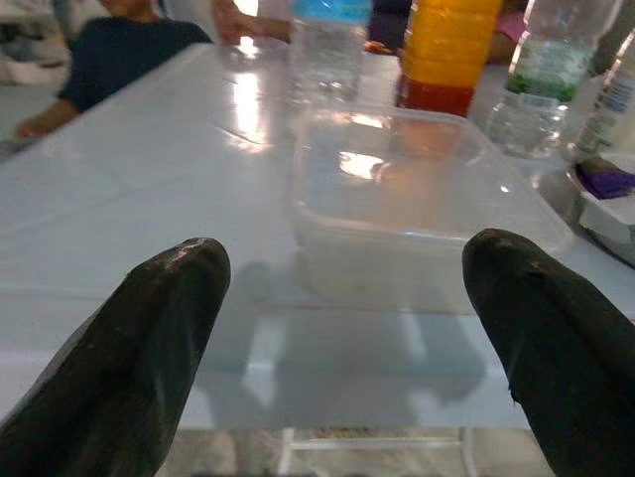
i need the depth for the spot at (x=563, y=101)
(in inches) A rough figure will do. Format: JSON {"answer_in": 13}
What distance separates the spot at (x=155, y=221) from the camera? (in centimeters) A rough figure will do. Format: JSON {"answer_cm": 22}
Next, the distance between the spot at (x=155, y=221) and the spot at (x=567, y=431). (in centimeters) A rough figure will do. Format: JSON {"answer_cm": 21}
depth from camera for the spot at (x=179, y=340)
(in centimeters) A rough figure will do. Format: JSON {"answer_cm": 7}
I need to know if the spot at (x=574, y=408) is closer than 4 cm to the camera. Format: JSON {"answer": false}
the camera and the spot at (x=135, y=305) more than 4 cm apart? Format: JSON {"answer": true}
